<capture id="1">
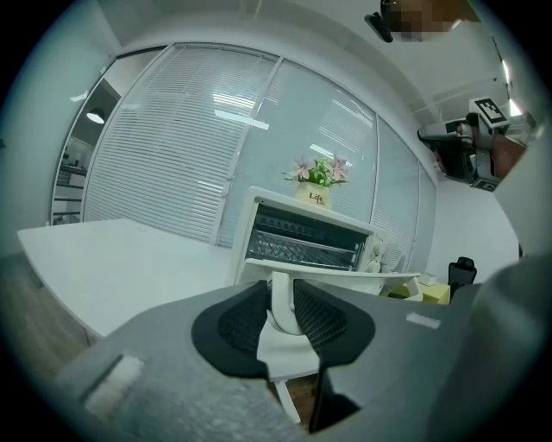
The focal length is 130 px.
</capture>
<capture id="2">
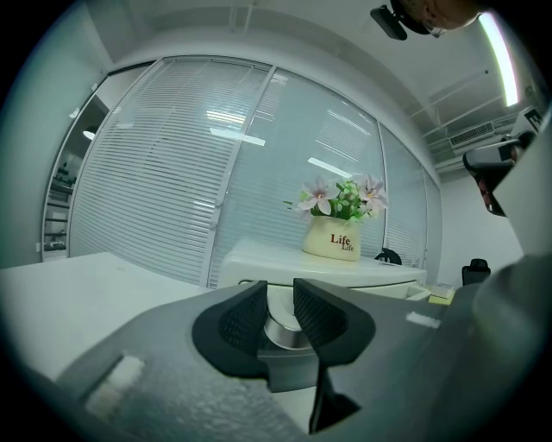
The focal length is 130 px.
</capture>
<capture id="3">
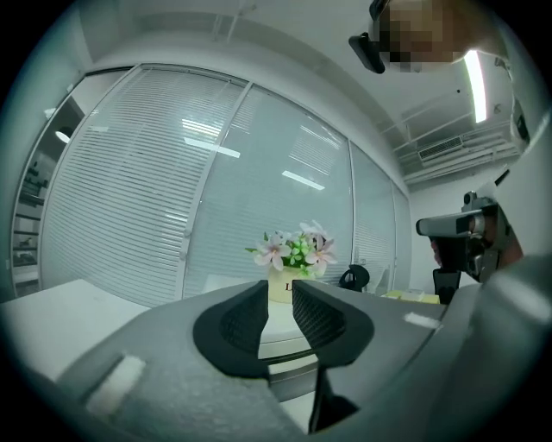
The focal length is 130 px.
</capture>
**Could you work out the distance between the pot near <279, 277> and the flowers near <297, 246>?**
3.3 inches

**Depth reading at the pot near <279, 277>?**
10.3 inches

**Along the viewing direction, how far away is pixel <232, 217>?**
23.7 inches

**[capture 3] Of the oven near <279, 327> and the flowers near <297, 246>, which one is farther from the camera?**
the flowers

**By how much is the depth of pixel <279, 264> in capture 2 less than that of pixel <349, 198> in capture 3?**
35.3 inches

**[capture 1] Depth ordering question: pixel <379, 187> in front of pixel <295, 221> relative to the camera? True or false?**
false

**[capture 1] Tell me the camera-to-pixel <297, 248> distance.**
11.9 inches

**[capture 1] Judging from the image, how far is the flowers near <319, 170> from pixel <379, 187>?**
40.1 inches

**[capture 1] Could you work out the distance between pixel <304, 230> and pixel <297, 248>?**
1.8 inches

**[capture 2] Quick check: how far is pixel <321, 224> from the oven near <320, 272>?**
5.2 inches

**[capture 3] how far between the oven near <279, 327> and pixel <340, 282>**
32.3 inches

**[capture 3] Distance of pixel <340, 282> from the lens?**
31.3 inches

